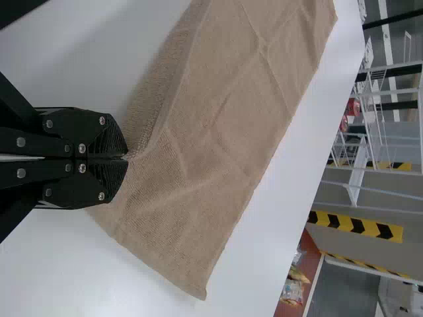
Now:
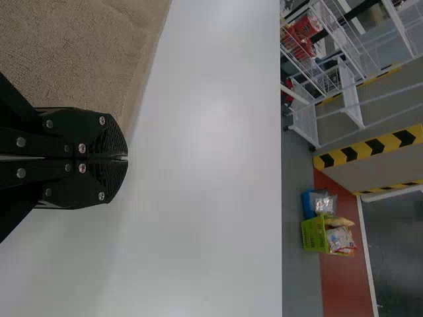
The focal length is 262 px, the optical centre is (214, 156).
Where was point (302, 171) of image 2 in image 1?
hidden
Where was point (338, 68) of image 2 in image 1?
[358, 147]
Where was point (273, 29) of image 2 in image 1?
[325, 155]
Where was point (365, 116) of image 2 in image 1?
[360, 199]
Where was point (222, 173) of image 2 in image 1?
[255, 277]
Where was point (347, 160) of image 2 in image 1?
[329, 226]
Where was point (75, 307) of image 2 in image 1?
out of view
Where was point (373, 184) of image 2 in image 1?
[340, 253]
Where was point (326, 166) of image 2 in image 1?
[309, 221]
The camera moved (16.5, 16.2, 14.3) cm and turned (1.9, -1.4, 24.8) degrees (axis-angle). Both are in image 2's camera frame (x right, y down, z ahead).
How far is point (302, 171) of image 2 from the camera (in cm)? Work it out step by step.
Same point in image 1: hidden, so can't triangulate
Estimated depth ~ 210.2 cm
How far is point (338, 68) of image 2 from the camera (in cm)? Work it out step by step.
Same point in image 1: (358, 147)
Lens distortion: small
Corrected for the turn = (358, 147) rotated by (-1.9, 1.4, -24.8) degrees = (350, 94)
Parallax in y = 94 - 68 = 26 px
Pixels from centre = 94 - 156 = -62 px
Depth = (focal length * move down - pixels from centre * move ahead) / parallax = (262 * 16.2 - (-62) * 14.3) / 26 = (4244.4 - (-886.6)) / 26 = 5131 / 26 = 197.3 cm
